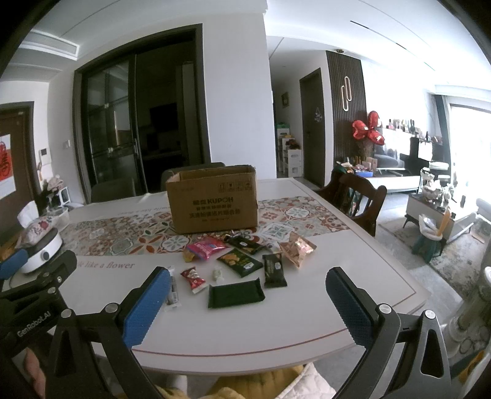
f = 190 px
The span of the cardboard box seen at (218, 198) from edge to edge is 0.23 m.
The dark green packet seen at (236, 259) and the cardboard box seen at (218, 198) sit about 0.17 m from each other.
